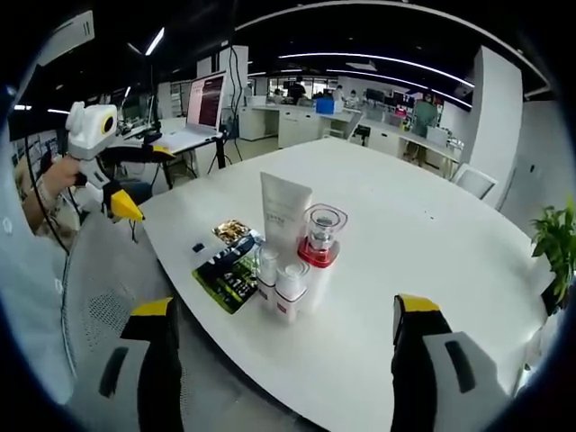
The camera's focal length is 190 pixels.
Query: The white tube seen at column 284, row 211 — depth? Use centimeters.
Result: 19.2
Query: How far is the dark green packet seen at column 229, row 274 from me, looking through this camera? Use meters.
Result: 0.298
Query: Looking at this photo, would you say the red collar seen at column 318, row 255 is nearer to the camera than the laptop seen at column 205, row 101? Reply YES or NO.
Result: YES
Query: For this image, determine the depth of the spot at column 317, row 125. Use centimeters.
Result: 248.5
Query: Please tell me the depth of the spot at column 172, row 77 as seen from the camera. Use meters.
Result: 3.347
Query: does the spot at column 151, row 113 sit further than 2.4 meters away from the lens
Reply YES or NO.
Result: NO
